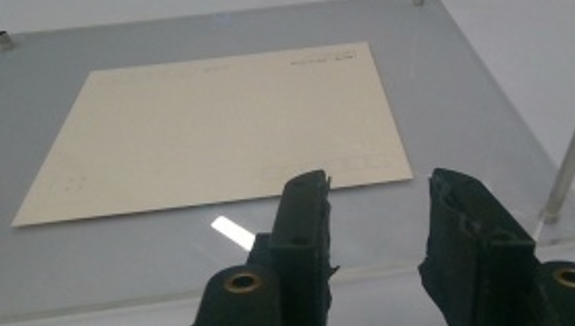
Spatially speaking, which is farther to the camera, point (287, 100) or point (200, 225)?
point (287, 100)

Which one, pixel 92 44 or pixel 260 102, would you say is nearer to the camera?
pixel 260 102

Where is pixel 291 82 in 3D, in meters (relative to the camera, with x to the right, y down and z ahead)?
(0.003, -0.050, 0.283)

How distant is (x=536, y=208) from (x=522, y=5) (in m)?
0.21

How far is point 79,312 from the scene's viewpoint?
7.16 inches

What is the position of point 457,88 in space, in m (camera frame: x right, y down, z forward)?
(0.101, -0.045, 0.260)

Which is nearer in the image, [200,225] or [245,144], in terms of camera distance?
[200,225]

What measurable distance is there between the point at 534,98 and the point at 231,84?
0.594 ft

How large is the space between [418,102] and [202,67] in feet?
0.47

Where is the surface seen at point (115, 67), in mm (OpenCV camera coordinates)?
(-114, -64, 320)

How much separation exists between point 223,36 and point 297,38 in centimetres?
5.5

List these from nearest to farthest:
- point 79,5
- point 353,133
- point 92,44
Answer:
point 353,133
point 92,44
point 79,5

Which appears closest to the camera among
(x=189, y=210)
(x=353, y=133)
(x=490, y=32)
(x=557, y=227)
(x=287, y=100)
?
(x=557, y=227)

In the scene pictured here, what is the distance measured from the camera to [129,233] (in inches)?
8.20

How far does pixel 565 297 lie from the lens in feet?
0.19

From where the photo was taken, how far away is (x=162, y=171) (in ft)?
0.78

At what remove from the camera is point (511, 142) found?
221mm

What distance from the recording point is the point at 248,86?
0.937 ft

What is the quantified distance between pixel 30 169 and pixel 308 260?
0.734 feet

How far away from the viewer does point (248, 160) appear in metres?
0.23

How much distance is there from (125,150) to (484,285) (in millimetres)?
219

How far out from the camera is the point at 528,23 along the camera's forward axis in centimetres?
30.7

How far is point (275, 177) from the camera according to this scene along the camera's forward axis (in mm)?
223
